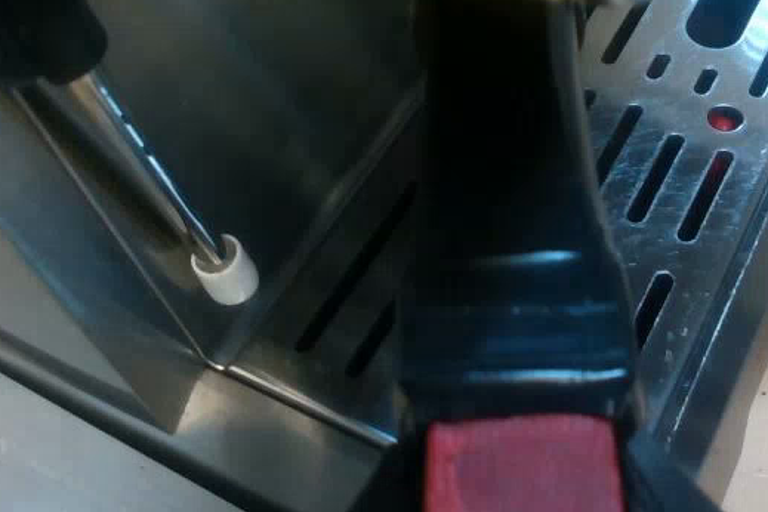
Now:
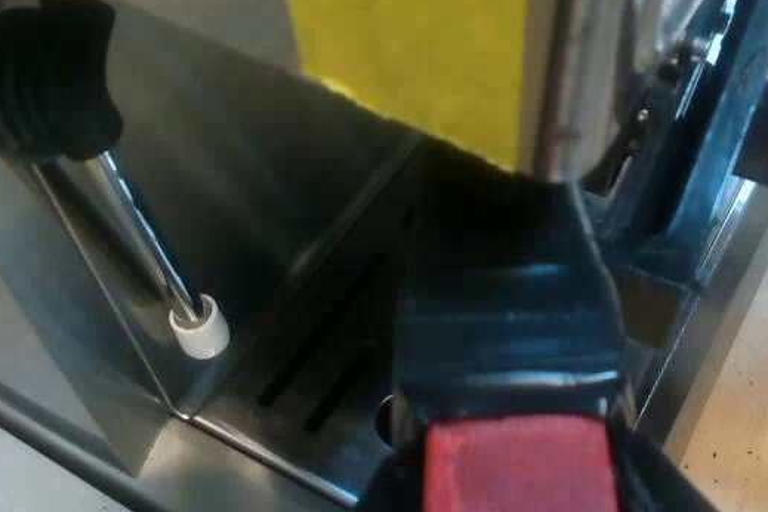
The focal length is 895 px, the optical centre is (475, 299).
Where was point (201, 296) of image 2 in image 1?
[224, 237]
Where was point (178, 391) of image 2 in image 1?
[209, 340]
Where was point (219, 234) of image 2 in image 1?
[238, 168]
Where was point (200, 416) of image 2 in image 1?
[235, 366]
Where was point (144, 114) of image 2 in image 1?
[137, 31]
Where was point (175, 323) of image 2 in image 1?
[197, 267]
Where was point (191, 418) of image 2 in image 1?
[226, 368]
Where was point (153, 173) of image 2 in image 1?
[155, 100]
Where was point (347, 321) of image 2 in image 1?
[385, 257]
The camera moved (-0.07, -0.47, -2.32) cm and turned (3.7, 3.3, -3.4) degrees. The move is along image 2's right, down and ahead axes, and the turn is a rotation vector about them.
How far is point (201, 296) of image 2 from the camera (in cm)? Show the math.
Match in image 1: (224, 237)
Lens distortion: small
Corrected for the turn = (224, 237) rotated by (-3.7, -3.3, 3.4) degrees = (171, 278)
Shift in x = 171 - 201 = -30 px
Pixels from centre = 171 - 475 = -304 px
Depth = (focal length * move right - pixels from centre * move ahead) / shift = (895 * (-0.07) - (-304) * (-2.32)) / (-30) = (-62.65 - 705.28) / (-30) = -767.93 / (-30) = 25.6 cm
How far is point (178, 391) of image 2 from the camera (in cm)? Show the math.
Match in image 1: (209, 340)
Lens distortion: small
Corrected for the turn = (209, 340) rotated by (-3.7, -3.3, 3.4) degrees = (147, 382)
Shift in x = 147 - 178 = -31 px
Pixels from centre = 147 - 475 = -328 px
Depth = (focal length * move right - pixels from centre * move ahead) / shift = (895 * (-0.07) - (-328) * (-2.32)) / (-31) = (-62.65 - 760.96) / (-31) = -823.61 / (-31) = 26.6 cm
